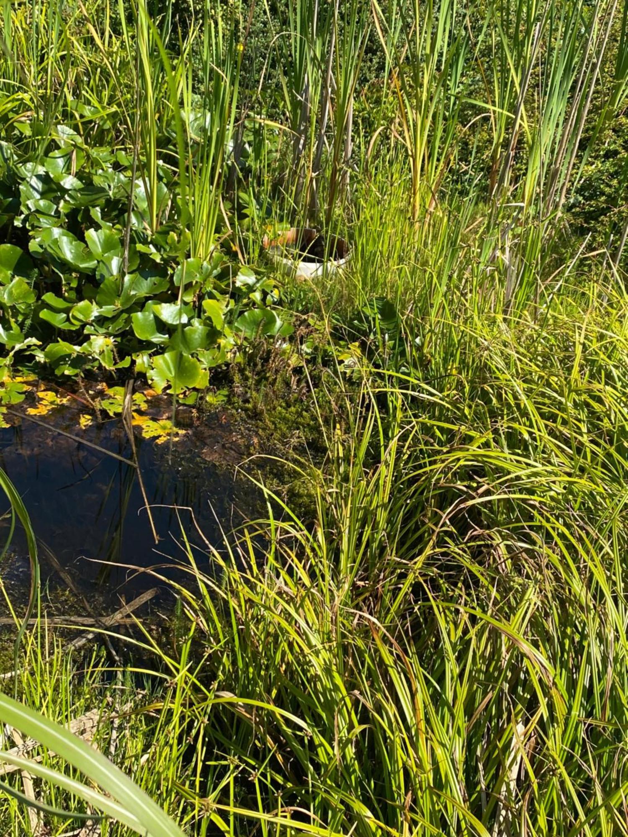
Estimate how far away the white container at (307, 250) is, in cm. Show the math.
Endpoints: (263, 246), (349, 247)
Actual span: about 38.5 cm
Span in pixels = sqrt((349 - 263)^2 + (247 - 246)^2) = 86 px
Focal length: about 710 px
Depth = focal length * actual span / span in pixels = 710 * 38.5 / 86 = 317.8 cm
